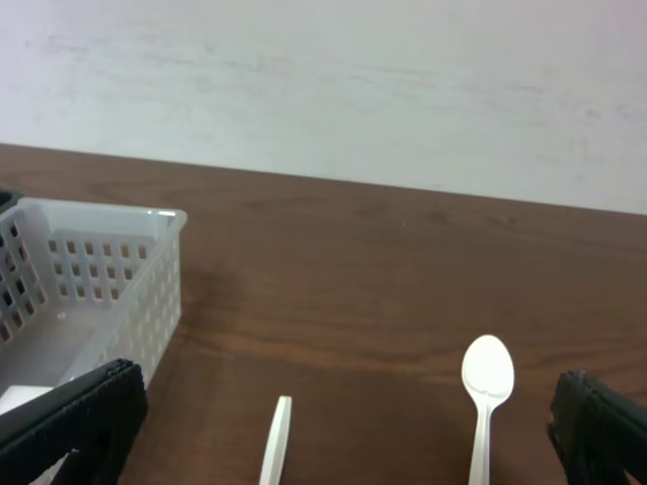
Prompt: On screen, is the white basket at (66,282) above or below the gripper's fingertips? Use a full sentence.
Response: In the photo, the white basket at (66,282) is above the gripper's fingertips.

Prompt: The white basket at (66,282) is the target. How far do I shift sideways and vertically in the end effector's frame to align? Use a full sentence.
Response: To center the white basket at (66,282) on the tool axis, the gripper moves 22.2 centimeters to the left and 10.1 centimeters down.

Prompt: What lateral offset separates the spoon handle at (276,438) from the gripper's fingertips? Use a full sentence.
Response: The side offset from the fingertips to the spoon handle at (276,438) works out to 4.3 centimeters to the left.

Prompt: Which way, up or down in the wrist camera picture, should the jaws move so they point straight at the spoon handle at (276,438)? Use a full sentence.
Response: To be aimed dead at the spoon handle at (276,438), I should move in my camera view down.

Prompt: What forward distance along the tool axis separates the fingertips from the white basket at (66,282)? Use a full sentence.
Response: The remaining forward travel before the fingers are even with the white basket at (66,282) is 22.5 centimeters.

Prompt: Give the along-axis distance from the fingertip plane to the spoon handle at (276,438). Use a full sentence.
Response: The gripper's remaining advance to be level with the spoon handle at (276,438) is 12.5 centimeters.

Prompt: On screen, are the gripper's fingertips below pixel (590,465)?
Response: No.

